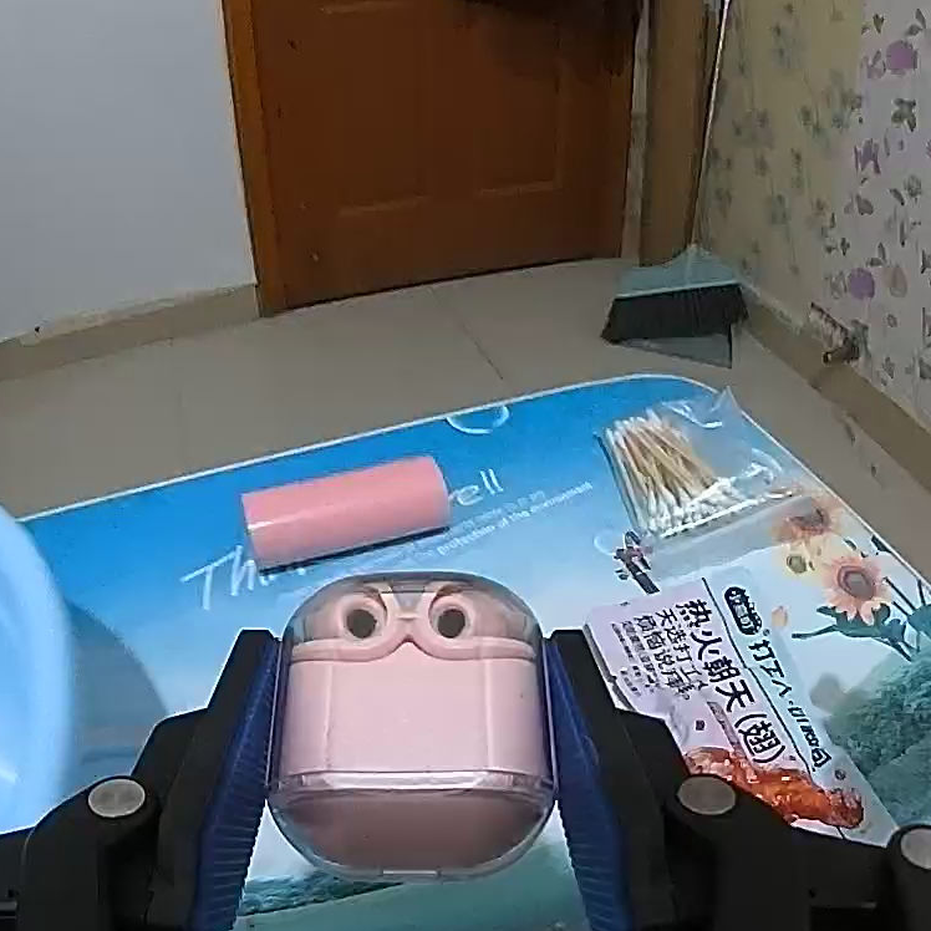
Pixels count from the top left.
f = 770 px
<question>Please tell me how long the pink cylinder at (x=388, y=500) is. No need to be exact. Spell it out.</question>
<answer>eight centimetres</answer>
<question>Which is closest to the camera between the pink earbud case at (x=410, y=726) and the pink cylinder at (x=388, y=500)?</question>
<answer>the pink earbud case</answer>
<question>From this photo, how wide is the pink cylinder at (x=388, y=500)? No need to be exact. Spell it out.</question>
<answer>three centimetres</answer>
